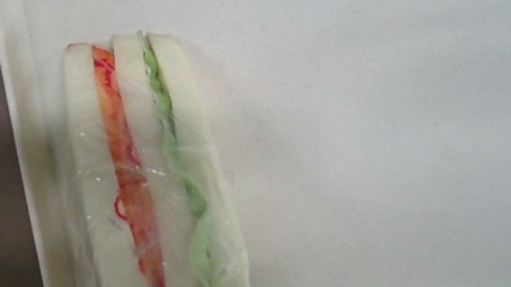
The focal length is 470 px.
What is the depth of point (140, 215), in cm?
14.6
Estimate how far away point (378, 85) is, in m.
0.214
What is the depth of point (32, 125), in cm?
21.0
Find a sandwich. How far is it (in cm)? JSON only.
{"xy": [163, 243], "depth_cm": 14.3}
